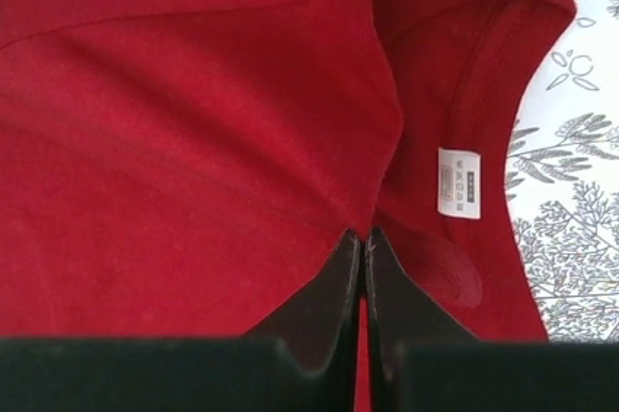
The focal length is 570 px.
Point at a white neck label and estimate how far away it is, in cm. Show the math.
Position in the image: (459, 182)
Endpoints: (458, 150), (458, 217)
Apparent size = 217 - 150 = 67 px
Physical size ≈ 2.7 cm
Depth = focal length · physical size / apparent size = 570 · 2.7 / 67 = 23.0 cm
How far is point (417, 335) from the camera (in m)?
0.08
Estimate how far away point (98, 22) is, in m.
0.23
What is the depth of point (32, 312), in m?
0.29
